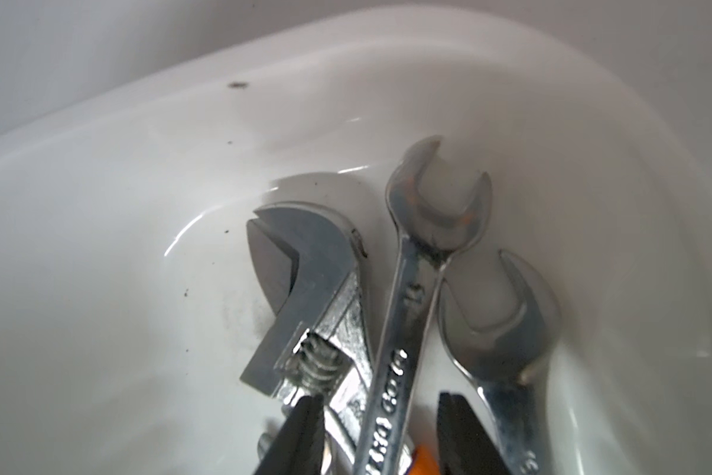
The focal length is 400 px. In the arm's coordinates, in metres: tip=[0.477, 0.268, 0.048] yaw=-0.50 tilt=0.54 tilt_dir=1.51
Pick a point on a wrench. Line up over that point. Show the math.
Wrench: at (436, 236)
Spot straight below the gripper: (388, 391)
Error right in the image ≈ 0.011 m
Error up in the image ≈ 0.038 m
Image right, in the arm's axes = (cos(yaw), sin(yaw)) = (cos(-0.50), sin(-0.50)) = (0.878, -0.479)
Image up, in the arm's axes = (-sin(yaw), cos(yaw)) = (0.479, 0.878)
Move = error right × image right + error up × image up = 0.011 × (0.878, -0.479) + 0.038 × (0.479, 0.878) = (0.028, 0.028) m
Target = tip + move = (0.477, 0.268) + (0.028, 0.028) = (0.505, 0.296) m
Length of the move = √(0.028² + 0.028²) = 0.040 m
Lined up already (within 0.02 m)? 0.040 ≥ 0.02, so no
